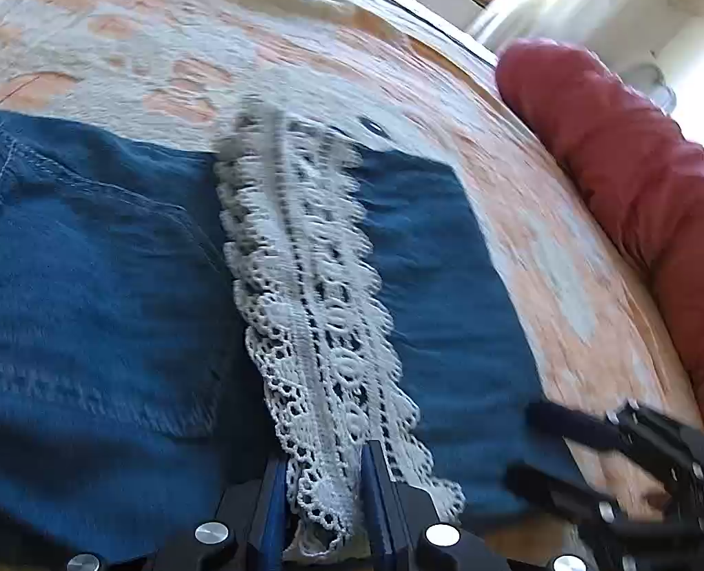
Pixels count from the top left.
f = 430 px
Distance of the spot at pixel <165, 445> from the lens, in inches? 3.9 inches
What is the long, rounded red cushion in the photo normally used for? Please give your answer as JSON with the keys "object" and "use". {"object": "long red cushion", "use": "supporting or resting the head, back or body on a bed or sofa"}
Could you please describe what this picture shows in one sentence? A gripper is holding the end of a strip of white crocheted lace that lies across folded blue denim on a peach and off-white patterned cover, with a red cushion and another gripper off to the right.
What depth does the camera see the red bolster at <640, 171> at, in inches? 24.9 inches
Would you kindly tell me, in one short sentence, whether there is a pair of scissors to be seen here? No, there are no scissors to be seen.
i need the depth for the spot at pixel <253, 306>
(in inches) 5.4 inches
